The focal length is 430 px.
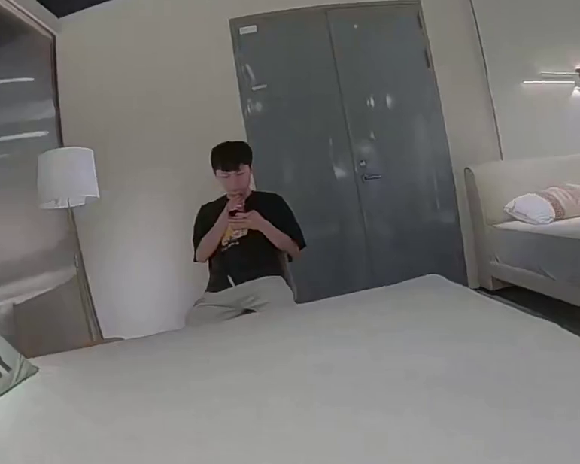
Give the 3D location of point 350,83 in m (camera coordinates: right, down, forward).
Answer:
(0.412, -1.099, 3.036)

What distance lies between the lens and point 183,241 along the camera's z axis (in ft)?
9.923

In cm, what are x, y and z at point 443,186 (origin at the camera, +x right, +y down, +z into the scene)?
(114.1, -36.6, 307.8)

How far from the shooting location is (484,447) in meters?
0.438

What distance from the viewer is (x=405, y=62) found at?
303.1 cm

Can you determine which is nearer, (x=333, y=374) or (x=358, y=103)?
(x=333, y=374)

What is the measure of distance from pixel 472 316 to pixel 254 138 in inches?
93.80

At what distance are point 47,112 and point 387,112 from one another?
8.234 ft

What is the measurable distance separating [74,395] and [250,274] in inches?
39.82

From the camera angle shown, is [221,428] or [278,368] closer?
[221,428]

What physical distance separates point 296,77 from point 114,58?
4.601 ft

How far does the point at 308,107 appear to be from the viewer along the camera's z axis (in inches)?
119.75

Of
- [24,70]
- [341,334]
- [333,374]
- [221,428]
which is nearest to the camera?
[221,428]

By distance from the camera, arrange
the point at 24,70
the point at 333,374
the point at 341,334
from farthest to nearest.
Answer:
the point at 24,70 > the point at 341,334 > the point at 333,374

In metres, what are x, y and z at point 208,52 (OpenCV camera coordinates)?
(-0.628, -1.329, 3.010)

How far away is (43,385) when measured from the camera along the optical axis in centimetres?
109.3

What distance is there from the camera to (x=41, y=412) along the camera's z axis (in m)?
0.870

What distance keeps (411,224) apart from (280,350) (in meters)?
2.306

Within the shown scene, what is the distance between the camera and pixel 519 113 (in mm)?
3034

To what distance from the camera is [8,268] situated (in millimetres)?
2090

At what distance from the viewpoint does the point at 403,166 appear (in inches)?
120.88

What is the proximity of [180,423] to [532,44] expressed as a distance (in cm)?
372.5

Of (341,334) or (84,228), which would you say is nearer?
(341,334)
